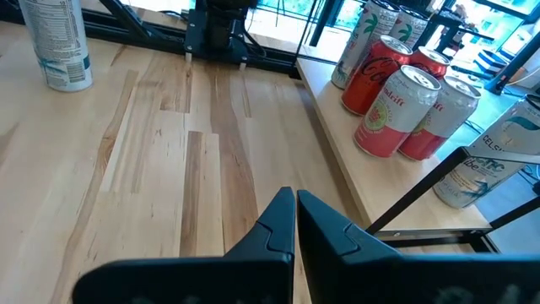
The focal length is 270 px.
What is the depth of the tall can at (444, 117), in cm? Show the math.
Real size ≈ 12.4 cm
Endpoints: (417, 160), (466, 83)
Size in pixels = √((466 - 417)² + (160 - 83)²) = 91 px
Distance from the camera = focal length × real size / size in pixels = 270 × 12.4 / 91 = 36.8 cm
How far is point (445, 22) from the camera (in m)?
2.337
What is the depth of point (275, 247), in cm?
6.1
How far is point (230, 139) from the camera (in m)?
0.411
